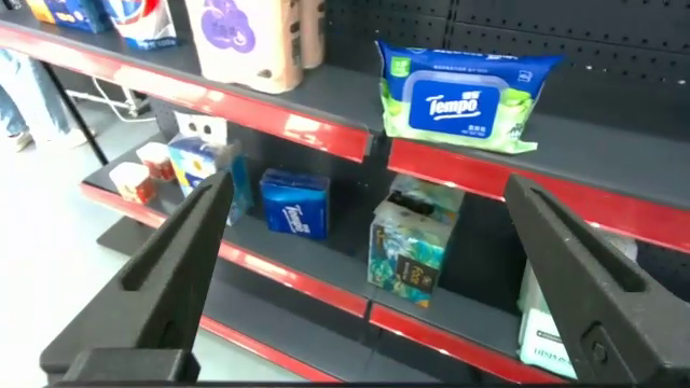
### Distance, the point at <616, 180> to the point at <451, 295> (centimetres)?
~41.8 cm

### Distance, the point at <607, 37> to the point at <547, 351> (centimetres)?
~51.4 cm

### Distance, the point at <66, 239> to the point at <358, 178> (centimetres)?
~140.1 cm

